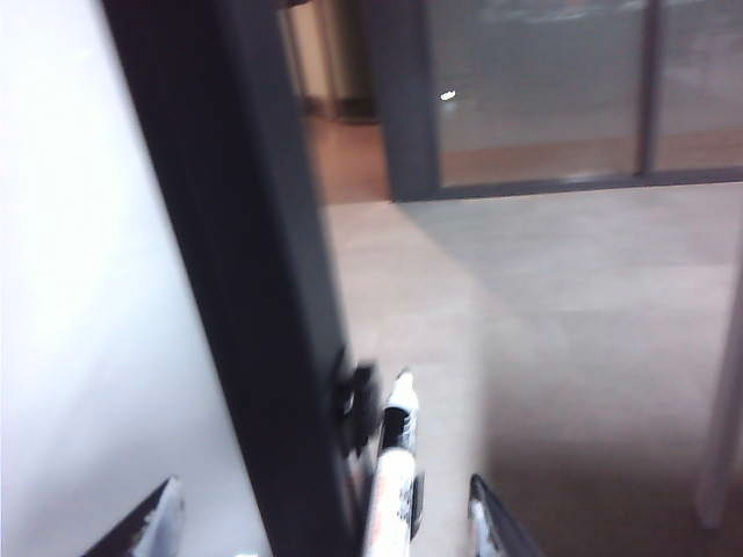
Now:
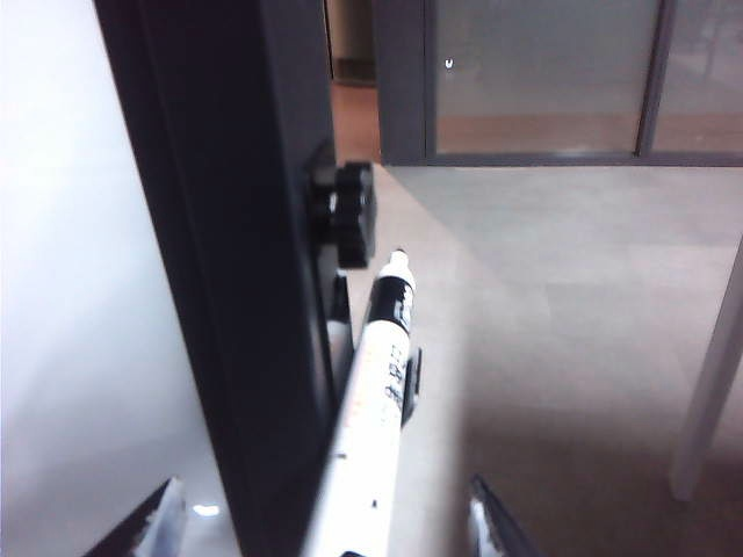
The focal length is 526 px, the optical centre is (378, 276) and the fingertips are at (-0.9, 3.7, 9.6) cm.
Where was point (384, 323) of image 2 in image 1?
[393, 453]
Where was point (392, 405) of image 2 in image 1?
[402, 527]
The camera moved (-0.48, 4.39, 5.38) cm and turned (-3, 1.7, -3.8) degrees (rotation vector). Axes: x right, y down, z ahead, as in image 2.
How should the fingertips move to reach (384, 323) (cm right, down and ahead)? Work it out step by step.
Same point in image 1: (393, 453)
Lens distortion: small
Without the rotation = (393, 453) rotated by (3, -1.7, 3.8) degrees = (367, 423)
Shift in y = 423 - 323 = 100 px
Pixels from centre = 423 - 276 = 147 px
Depth = (focal length * move down - pixels from centre * move ahead) / shift = (526 * 4.39 - 147 * 5.38) / 100 = (2309.14 - 790.86) / 100 = 1518.28 / 100 = 15.2 cm
Right of the camera = (x - centre x) * depth / focal length = (384 - 378) * 15.2 / 526 = 0.2 cm
Down from the camera = (y - centre y) * depth / focal length = (323 - 276) * 15.2 / 526 = 1.4 cm
Offset = (right, down, depth) - fingertips = (0.2, 1.4, 15.2) - (-0.9, 3.7, 9.6) = (1.1, -2.3, 5.6) cm
Would the fingertips close on that exact spot? no
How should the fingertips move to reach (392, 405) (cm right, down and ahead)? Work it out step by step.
Same point in image 1: (402, 527)
Lens distortion: small
Without the rotation = (402, 527) rotated by (3, -1.7, 3.8) degrees = (371, 494)
Shift in y = 494 - 405 = 89 px
Pixels from centre = 494 - 276 = 218 px
Depth = (focal length * move down - pixels from centre * move ahead) / shift = (526 * 4.39 - 218 * 5.38) / 89 = (2309.14 - 1172.84) / 89 = 1136.3 / 89 = 12.8 cm
Right of the camera = (x - centre x) * depth / focal length = (392 - 378) * 12.8 / 526 = 0.3 cm
Down from the camera = (y - centre y) * depth / focal length = (405 - 276) * 12.8 / 526 = 3.1 cm
Offset = (right, down, depth) - fingertips = (0.3, 3.1, 12.8) - (-0.9, 3.7, 9.6) = (1.2, -0.6, 3.2) cm
Would the fingertips close on that exact spot? no
